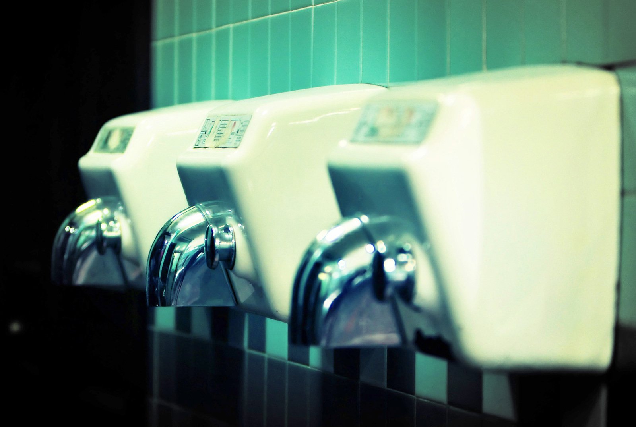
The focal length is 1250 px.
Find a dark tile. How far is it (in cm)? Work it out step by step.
Location: (184, 371)
Edge pixels: (184, 337), (184, 406)
Size in pixels = 406 − 337 = 69 px
Physical size ≈ 9.7 cm
Depth = focal length × physical size ÷ size in pixels = 1250 × 9.7 ÷ 69 = 175.7 cm
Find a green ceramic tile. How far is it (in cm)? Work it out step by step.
Location: (301, 49)
Edge pixels: (299, 88), (301, 9)
Size in pixels = √((301 − 299)² + (88 − 9)²) = 79 px
Physical size ≈ 9.3 cm
Depth = focal length × physical size ÷ size in pixels = 1250 × 9.3 ÷ 79 = 147.2 cm
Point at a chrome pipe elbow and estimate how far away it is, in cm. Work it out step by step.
Location: (192, 259)
Edge pixels: (173, 305), (215, 202)
Size in pixels = √((215 − 173)² + (305 − 202)²) = 111 px
Physical size ≈ 11.5 cm
Depth = focal length × physical size ÷ size in pixels = 1250 × 11.5 ÷ 111 = 129.5 cm
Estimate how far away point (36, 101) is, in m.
1.884
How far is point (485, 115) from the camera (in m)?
1.066
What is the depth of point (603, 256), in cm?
112.1
